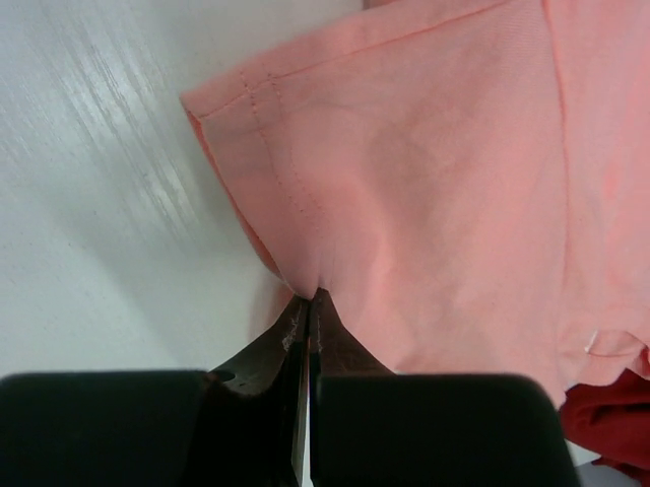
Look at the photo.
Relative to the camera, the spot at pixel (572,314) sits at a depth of 23 centimetres.
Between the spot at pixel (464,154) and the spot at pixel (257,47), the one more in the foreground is the spot at pixel (257,47).
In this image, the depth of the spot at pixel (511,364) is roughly 23 centimetres.
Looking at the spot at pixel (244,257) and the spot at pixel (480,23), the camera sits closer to the spot at pixel (480,23).
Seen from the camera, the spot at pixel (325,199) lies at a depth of 15 centimetres.
